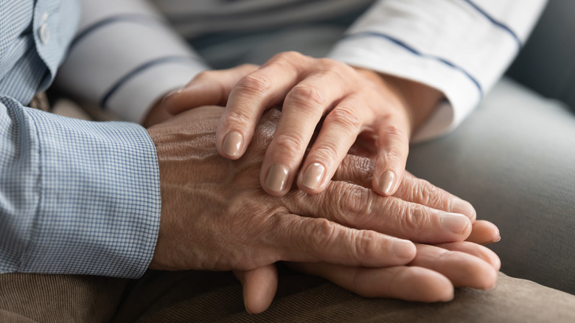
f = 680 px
[request] width of the shirt cuff at column 93, row 198 in cm?
[reply] 9.0
[request] What's the camera's distance to the shirt cuff at column 93, row 198 in cm?
[reply] 39.7
